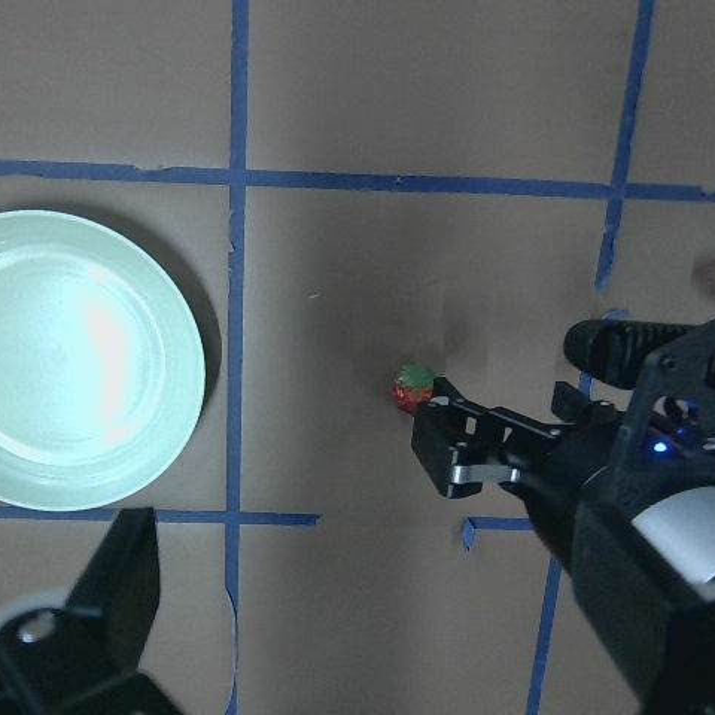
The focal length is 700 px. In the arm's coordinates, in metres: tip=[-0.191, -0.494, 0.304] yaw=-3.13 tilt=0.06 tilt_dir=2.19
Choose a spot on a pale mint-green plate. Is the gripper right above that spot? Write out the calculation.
Pale mint-green plate: pixel (45, 350)
Spot straight below the gripper: (325, 295)
Gap right in the picture ≈ -0.183 m
Gap up in the picture ≈ -0.031 m
Picture right, in the arm's axes = (cos(yaw), sin(yaw)) = (cos(-3.13), sin(-3.13)) = (-1.000, -0.012)
Picture up, in the arm's axes = (-sin(yaw), cos(yaw)) = (0.012, -1.000)
Move = gap right · picture right + gap up · picture up = -0.183 · (-1.000, -0.012) + (-0.031) · (0.012, -1.000) = (0.183, 0.033) m
Goal = tip + move = (-0.191, -0.494) + (0.183, 0.033) = (-0.008, -0.461) m
Length of the move = √(0.183² + 0.033²) = 0.186 m
Lined up (within 0.02 m)? 0.186 ≥ 0.02, so no
